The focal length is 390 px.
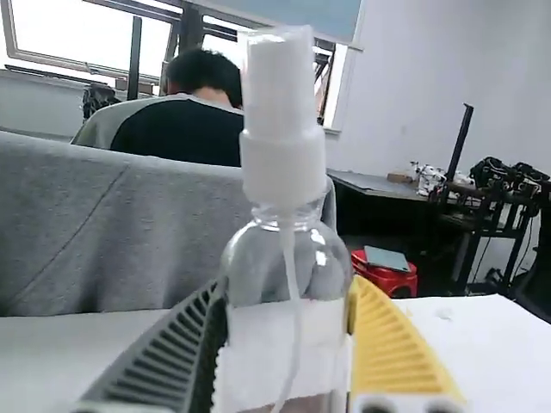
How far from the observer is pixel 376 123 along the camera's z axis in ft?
6.995

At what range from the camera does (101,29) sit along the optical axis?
65.64 inches

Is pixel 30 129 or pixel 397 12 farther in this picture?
pixel 397 12

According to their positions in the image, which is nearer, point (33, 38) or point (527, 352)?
point (527, 352)

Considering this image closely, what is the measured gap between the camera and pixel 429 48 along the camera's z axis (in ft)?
6.827

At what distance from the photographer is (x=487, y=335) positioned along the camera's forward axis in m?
0.552

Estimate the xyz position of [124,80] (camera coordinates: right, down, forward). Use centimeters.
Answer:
(-68.4, -56.5, 174.9)

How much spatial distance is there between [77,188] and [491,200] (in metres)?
1.649

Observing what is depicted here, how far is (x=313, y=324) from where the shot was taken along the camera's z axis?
106mm

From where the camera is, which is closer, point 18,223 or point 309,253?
point 309,253

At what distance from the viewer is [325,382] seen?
0.112 metres

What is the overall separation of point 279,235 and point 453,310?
1.918 feet

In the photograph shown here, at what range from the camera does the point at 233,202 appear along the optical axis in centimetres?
44.4

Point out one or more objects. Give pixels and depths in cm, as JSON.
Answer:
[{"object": "bottle", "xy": [284, 285], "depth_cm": 10.5}]

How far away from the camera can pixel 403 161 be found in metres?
2.217

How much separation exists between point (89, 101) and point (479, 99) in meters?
2.080

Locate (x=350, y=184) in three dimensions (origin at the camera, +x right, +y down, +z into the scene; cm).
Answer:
(35.9, -10.6, 188.4)

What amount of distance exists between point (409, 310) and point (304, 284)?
1.686ft
